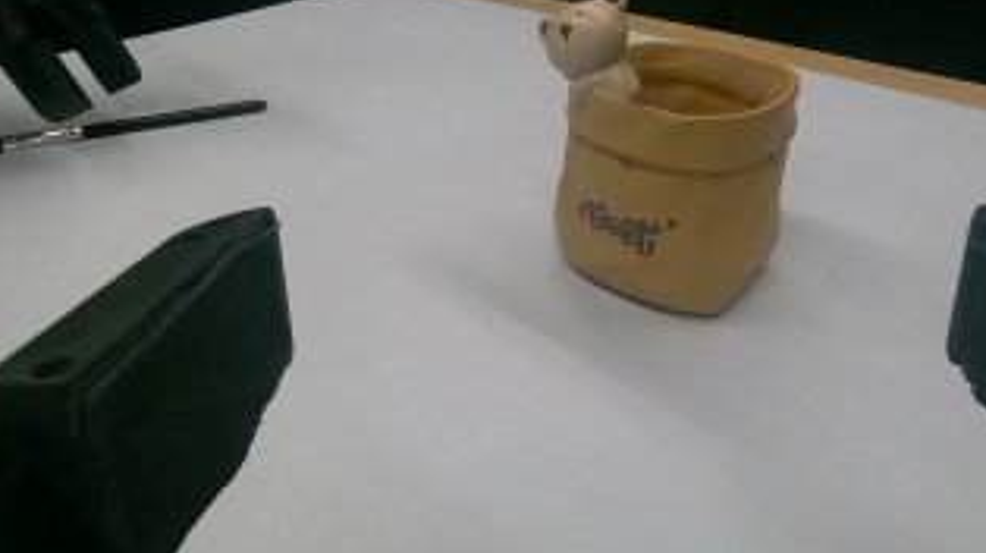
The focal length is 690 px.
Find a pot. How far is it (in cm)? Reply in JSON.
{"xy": [676, 183], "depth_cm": 21.7}
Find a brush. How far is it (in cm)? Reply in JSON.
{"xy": [124, 124], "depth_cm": 40.2}
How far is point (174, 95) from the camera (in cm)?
45.5
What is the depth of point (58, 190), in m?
0.341
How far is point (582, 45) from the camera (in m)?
0.219
